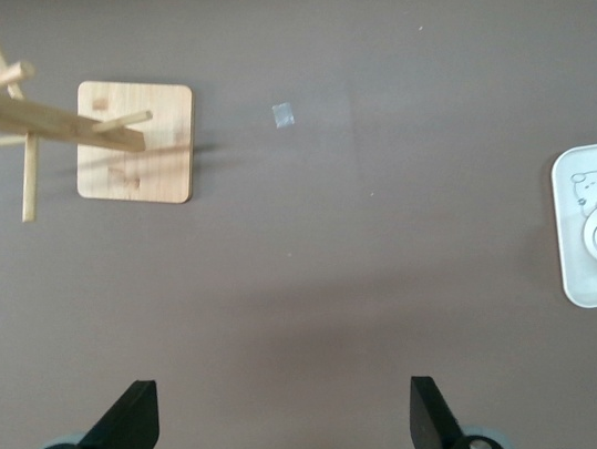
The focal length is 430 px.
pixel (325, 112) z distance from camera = 586 mm
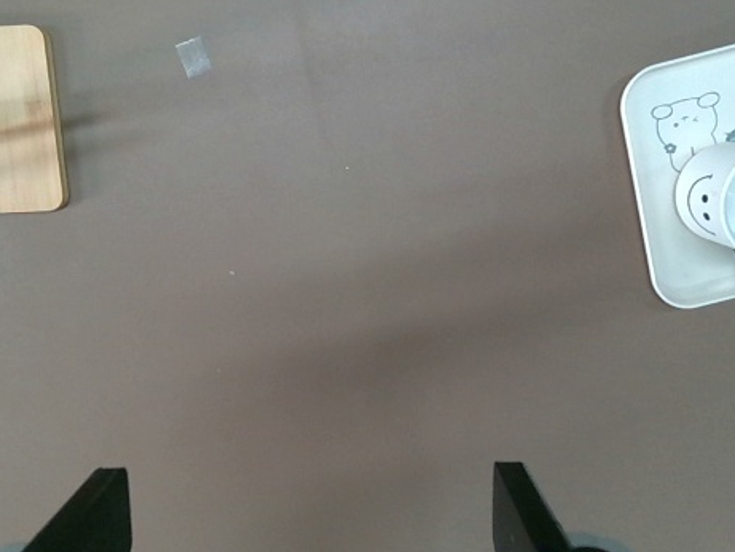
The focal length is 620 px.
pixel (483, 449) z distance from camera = 602 mm
